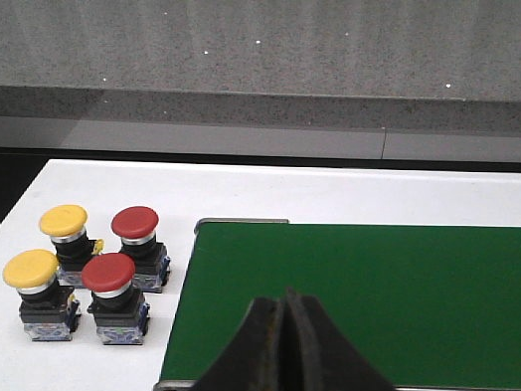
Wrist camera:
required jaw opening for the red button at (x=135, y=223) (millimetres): 37
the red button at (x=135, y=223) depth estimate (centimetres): 40.3
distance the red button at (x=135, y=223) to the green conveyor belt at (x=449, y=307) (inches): 9.9
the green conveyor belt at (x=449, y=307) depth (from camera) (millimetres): 342
